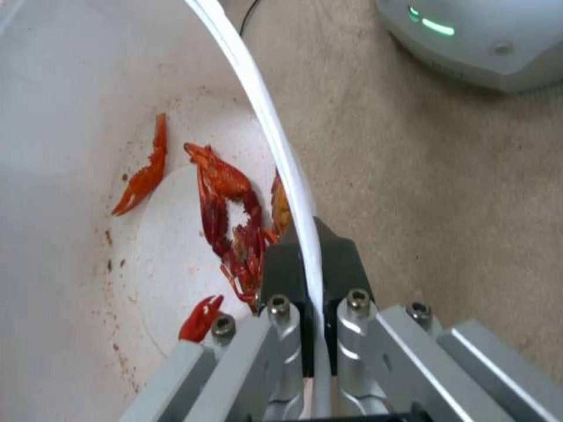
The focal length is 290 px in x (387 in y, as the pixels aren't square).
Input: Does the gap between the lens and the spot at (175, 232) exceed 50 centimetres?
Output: no
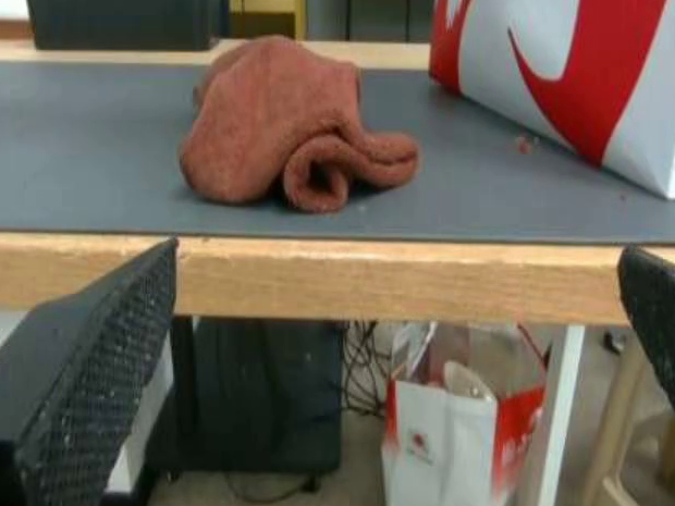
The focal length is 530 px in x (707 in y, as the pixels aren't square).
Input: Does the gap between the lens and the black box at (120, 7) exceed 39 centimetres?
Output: yes
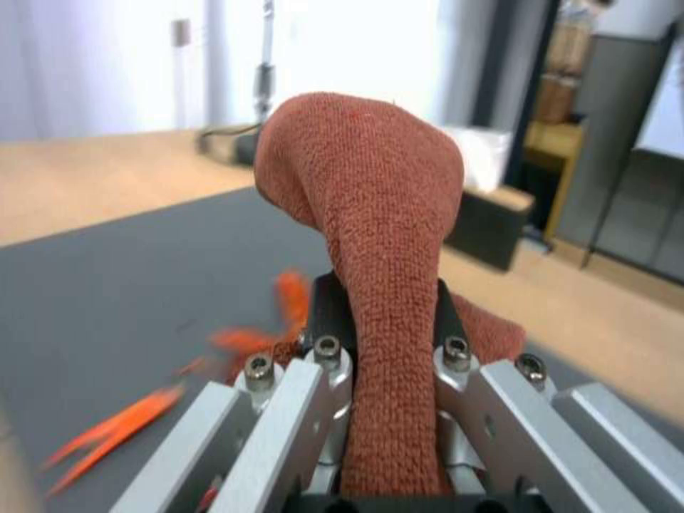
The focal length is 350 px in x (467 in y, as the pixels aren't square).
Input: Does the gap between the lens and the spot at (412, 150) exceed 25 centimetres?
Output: no
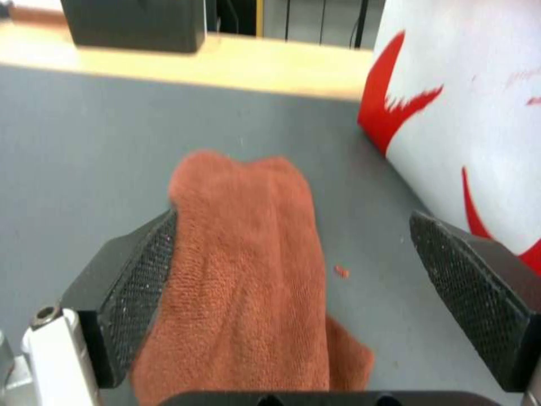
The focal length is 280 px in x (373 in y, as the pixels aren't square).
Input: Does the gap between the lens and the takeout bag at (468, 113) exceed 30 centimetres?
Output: no
